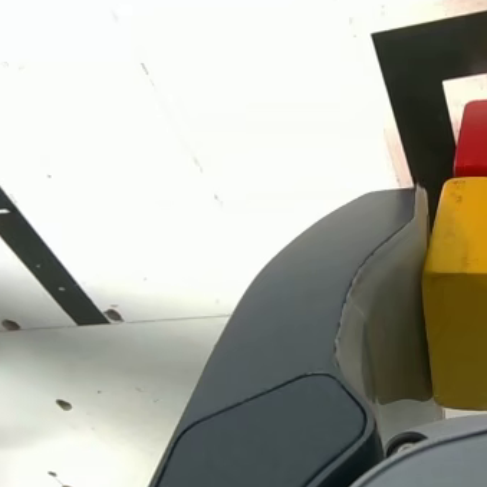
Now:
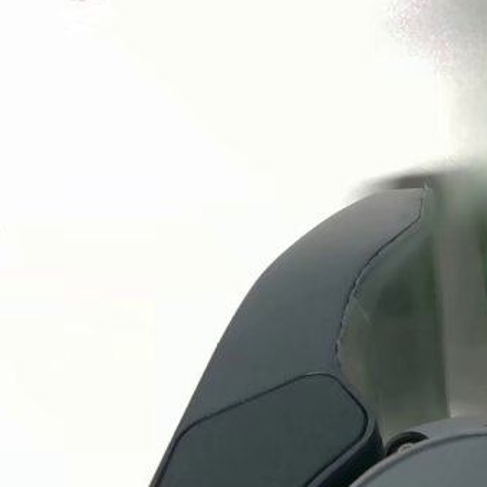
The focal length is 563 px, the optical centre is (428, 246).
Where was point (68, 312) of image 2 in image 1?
out of view
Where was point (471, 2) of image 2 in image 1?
out of view
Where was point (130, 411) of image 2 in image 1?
out of view
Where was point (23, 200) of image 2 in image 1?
out of view
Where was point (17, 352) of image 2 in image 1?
out of view
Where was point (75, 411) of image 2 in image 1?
out of view
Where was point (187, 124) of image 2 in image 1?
out of view
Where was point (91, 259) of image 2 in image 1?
out of view
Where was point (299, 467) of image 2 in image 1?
on the gripper
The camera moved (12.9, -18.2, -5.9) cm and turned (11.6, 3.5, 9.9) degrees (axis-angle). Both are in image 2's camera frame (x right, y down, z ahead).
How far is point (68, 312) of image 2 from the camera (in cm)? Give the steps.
In image 1: out of view, so can't triangulate
Estimated depth ≈ 16.3 cm
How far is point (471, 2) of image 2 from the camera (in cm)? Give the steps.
In image 1: out of view, so can't triangulate
Estimated depth ≈ 12.5 cm
